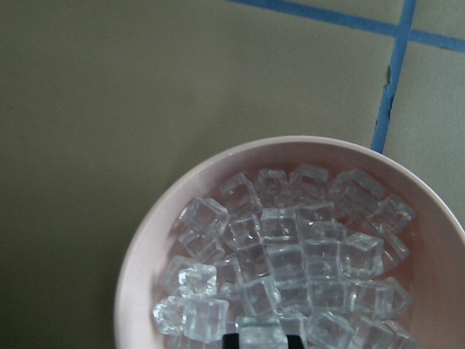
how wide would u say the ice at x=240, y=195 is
About 23 mm.

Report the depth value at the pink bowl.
About 211 mm.

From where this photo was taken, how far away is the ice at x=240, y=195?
About 231 mm.

